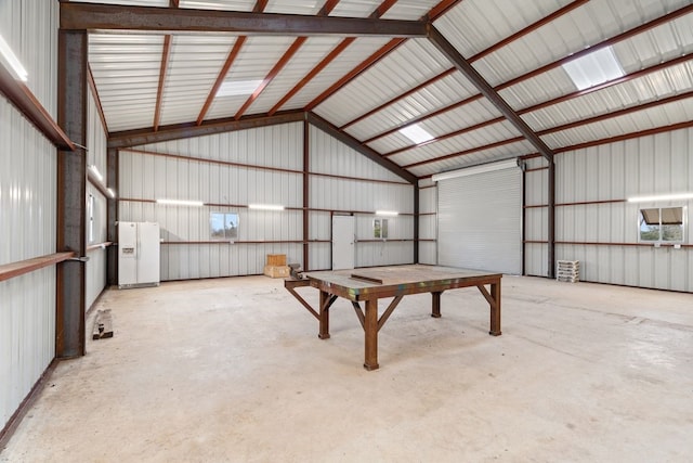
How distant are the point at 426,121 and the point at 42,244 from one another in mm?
11070

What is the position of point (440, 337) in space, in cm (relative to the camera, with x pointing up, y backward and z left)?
(-158, -505, -140)

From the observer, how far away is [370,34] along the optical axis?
6688mm

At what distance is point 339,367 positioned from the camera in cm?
394

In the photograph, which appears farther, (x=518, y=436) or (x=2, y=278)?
(x=518, y=436)

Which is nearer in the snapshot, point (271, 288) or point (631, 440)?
point (631, 440)

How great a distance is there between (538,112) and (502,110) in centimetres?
112

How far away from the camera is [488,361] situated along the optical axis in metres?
4.11

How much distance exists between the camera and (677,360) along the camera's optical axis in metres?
4.17

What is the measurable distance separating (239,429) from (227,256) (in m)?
9.73

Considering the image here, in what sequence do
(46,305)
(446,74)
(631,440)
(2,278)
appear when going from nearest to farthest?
1. (2,278)
2. (631,440)
3. (46,305)
4. (446,74)

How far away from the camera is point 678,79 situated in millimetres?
7617

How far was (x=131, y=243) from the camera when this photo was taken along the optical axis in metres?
9.23

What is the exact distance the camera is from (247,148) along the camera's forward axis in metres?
12.1

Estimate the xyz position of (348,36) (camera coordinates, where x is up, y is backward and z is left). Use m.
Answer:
(3.68, -6.40, -0.03)

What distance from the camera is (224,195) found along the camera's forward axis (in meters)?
11.7

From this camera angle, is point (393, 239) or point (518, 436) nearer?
point (518, 436)

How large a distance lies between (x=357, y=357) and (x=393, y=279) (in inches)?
43.2

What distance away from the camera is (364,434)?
2609mm

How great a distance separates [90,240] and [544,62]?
35.6 ft

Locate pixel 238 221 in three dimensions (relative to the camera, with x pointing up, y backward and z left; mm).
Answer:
(344, -11984, 3808)

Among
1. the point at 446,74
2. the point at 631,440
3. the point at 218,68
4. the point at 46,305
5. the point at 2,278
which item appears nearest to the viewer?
the point at 2,278

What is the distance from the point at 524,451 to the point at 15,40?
16.6ft
